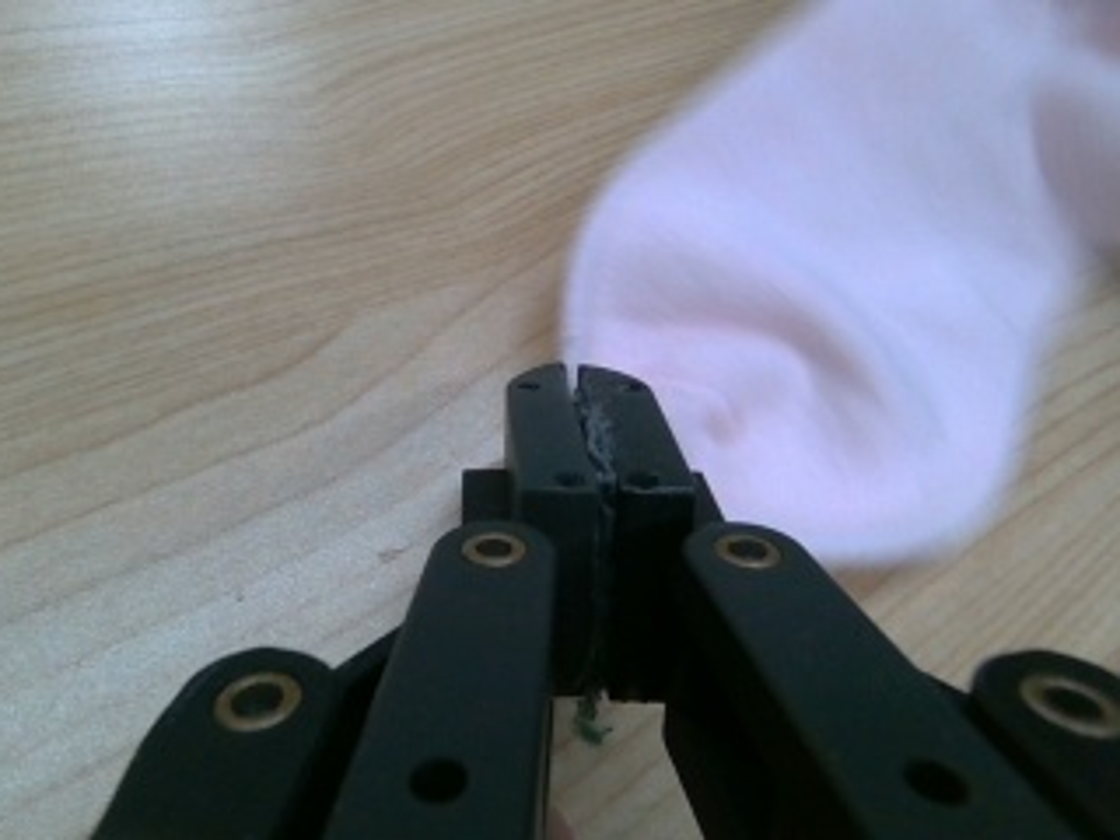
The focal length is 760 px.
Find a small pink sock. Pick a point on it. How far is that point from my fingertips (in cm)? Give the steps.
Where the fingertips would meet: at (562, 470), depth: about 11.4 cm
Small pink sock: at (845, 236), depth: about 14.8 cm
Ahead = object depth - fingertip depth = 14.8 - 11.4 = 3.4 cm
Right of the fingertips: about 5.8 cm
Down from the fingertips: about -4.3 cm
Total distance = sqrt(ahead^2 + right^2 + down^2) = sqrt(3.4^2 + 5.8^2 + (-4.3)^2) = 8.0 cm
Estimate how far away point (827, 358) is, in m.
0.12
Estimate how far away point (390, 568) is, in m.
0.10
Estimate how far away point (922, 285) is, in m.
0.15
